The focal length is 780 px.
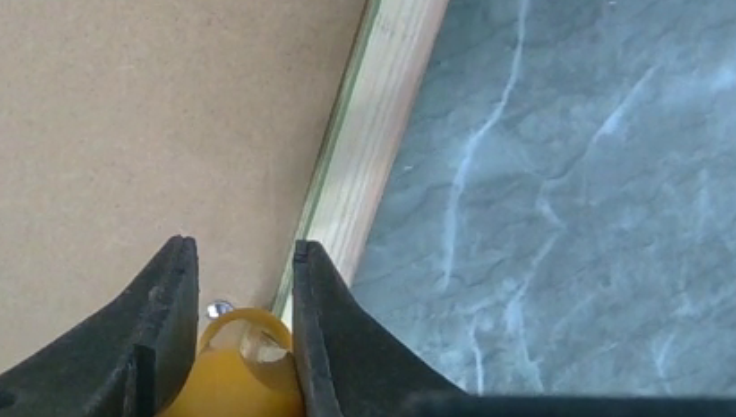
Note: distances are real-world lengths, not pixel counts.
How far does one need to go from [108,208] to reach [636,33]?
0.147 m

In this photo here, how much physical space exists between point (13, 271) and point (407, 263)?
111 millimetres

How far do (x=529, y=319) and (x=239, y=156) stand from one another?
0.097m

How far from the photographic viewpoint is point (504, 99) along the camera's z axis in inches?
8.25

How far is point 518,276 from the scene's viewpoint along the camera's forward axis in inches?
9.05

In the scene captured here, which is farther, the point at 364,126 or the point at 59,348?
the point at 364,126

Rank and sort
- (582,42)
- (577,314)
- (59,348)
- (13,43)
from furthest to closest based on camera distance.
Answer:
(577,314) → (582,42) → (13,43) → (59,348)

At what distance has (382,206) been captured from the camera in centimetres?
21.7

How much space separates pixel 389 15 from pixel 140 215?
0.086 meters

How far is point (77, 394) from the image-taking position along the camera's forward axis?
74 mm

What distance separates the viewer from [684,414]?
0.122ft

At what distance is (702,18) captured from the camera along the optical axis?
20.7 cm

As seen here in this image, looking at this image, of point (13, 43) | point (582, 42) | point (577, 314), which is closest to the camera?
point (13, 43)

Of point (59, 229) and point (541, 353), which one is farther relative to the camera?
point (541, 353)

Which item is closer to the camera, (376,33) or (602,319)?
(376,33)

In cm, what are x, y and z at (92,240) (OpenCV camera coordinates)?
(-7.7, 0.9, 20.9)

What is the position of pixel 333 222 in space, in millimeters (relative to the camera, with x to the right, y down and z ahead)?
(-10, 4, 213)

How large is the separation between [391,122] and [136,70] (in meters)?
0.068

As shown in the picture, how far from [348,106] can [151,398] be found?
0.448ft

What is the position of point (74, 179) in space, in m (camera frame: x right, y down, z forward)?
(-0.079, -0.008, 0.202)

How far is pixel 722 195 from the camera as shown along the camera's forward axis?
0.746 ft

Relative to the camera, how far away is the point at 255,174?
209 mm

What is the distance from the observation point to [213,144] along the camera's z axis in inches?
8.03
